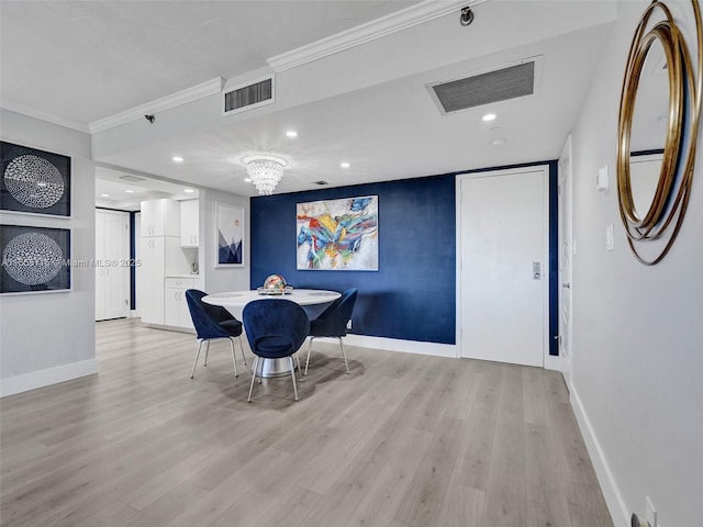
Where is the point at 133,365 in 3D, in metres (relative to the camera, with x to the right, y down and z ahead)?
(-2.46, 1.15, 3.77)

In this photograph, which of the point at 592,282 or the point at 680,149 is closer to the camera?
the point at 680,149

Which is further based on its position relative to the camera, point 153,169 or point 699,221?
point 153,169

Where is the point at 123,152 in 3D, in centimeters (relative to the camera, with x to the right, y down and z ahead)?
(-223, -109, 327)

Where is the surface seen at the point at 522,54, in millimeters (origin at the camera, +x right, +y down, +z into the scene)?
(892, -1093, 1745)

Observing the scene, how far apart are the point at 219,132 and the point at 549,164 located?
3.35m

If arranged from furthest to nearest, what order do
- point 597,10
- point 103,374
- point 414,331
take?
point 414,331, point 103,374, point 597,10

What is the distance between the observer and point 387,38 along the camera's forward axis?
197 cm

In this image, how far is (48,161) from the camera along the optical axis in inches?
125

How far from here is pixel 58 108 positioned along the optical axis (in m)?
3.02

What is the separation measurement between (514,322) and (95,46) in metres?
4.35

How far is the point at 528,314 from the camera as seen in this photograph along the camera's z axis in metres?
3.70

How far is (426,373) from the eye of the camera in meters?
3.48

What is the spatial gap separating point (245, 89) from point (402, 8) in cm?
126

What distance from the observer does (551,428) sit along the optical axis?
7.55 feet

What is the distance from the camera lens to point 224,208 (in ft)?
17.6

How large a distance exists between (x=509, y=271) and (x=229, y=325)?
3.14 meters

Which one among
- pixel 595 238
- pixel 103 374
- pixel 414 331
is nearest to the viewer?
pixel 595 238

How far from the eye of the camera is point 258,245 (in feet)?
18.8

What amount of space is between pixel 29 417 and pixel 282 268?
3.39m

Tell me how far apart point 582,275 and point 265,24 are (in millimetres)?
2577

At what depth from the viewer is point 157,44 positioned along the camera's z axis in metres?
2.11

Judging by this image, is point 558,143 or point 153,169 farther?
point 153,169
